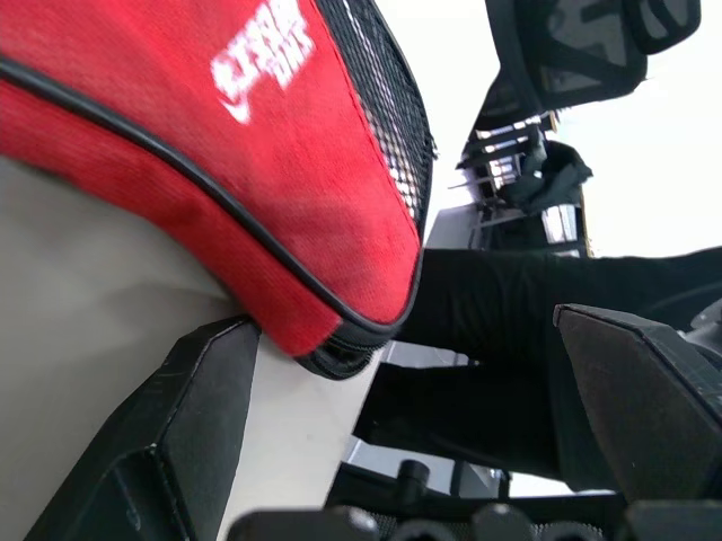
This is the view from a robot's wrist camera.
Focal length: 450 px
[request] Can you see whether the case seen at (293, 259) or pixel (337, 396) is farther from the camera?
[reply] Pixel (337, 396) is further away.
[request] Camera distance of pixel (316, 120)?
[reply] Approximately 10.5 cm.
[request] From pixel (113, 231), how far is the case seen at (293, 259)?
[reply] Estimated: 3.3 cm.
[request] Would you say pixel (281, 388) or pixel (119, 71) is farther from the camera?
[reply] Pixel (281, 388) is further.
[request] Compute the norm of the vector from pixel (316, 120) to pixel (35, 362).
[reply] I'd say 7.4 cm.
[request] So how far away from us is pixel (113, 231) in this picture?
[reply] I'd estimate 8.0 cm.
